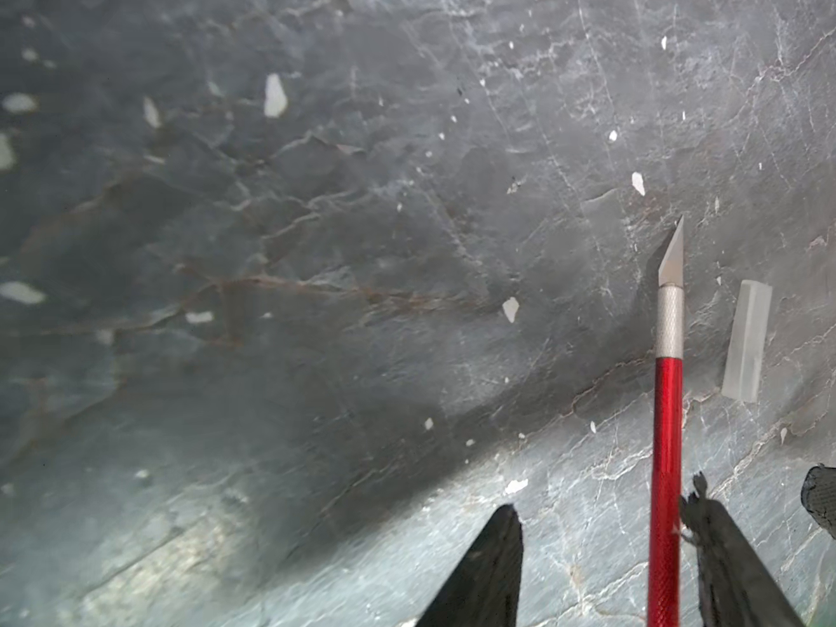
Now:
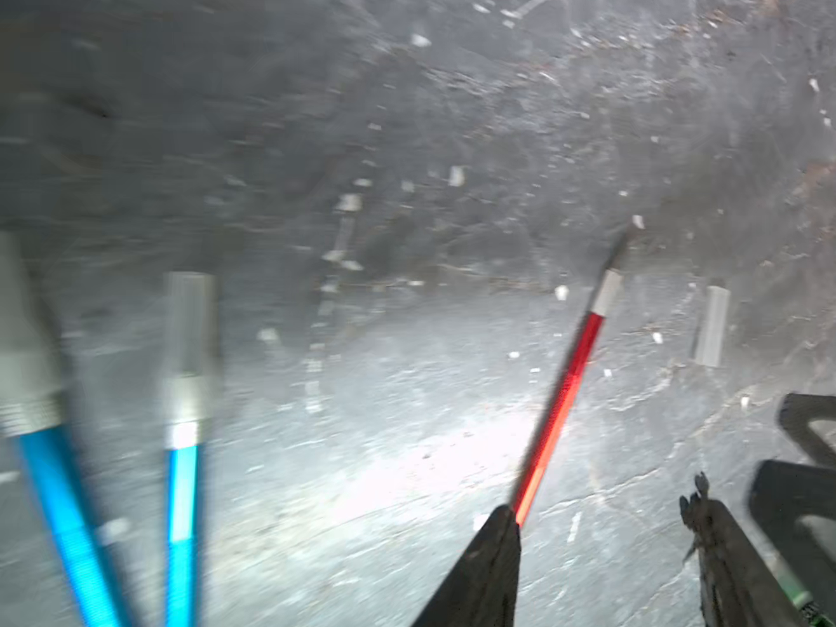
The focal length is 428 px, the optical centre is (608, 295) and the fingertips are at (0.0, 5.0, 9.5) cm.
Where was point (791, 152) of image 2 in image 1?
out of view
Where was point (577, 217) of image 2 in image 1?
[535, 177]
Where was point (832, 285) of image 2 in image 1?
out of view
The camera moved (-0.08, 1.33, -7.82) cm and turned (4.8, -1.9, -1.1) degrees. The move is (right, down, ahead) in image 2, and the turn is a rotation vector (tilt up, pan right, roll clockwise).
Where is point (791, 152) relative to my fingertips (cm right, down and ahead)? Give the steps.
In image 1: out of view, so can't triangulate
Depth: about 25.5 cm
Right of the camera: about 10.9 cm
Down from the camera: about -8.0 cm
Offset = (right, down, depth) - fingertips = (10.9, -8.0, 25.5) - (0.0, 5.0, 9.5) = (10.9, -13.0, 16.0) cm
Between the fingers? no
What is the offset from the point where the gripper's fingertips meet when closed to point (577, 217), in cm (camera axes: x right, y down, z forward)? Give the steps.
In image 1: (535, 177)
Lens distortion: small
Corrected for the turn = (535, 177) rotated by (-4.8, 1.9, 1.1) degrees = (553, 214)
Disparity in x = 553 - 577 = -24 px
Pixels from centre = 553 - 608 = -55 px
Depth = (focal length * move right - pixels from centre * move ahead) / disparity = (428 * (-0.08) - (-55) * (-7.82)) / (-24) = (-34.24 - 430.1) / (-24) = -464.34 / (-24) = 19.3 cm
Right of the camera: about -1.4 cm
Down from the camera: about -3.3 cm
Offset = (right, down, depth) - fingertips = (-1.4, -3.3, 19.3) - (0.0, 5.0, 9.5) = (-1.4, -8.3, 9.8) cm
Between the fingers? no
